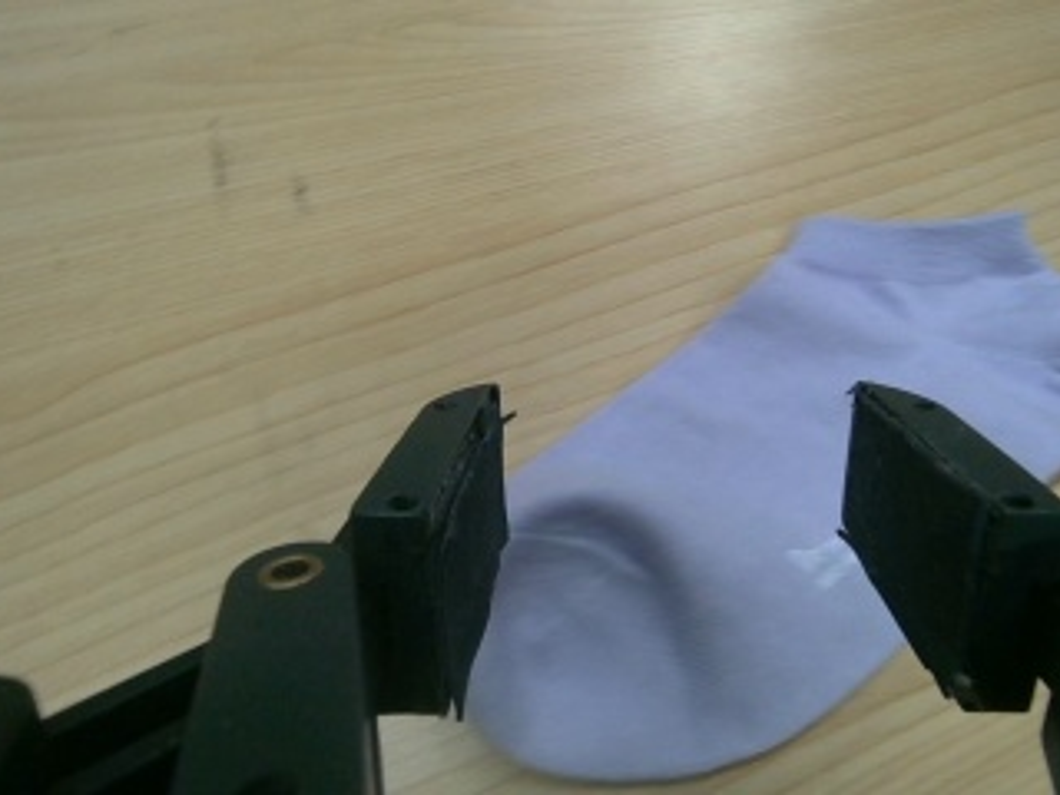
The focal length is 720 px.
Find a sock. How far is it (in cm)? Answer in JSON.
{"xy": [693, 624], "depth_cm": 13.9}
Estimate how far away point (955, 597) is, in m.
0.07
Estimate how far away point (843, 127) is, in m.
0.23
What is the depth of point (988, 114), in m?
0.23
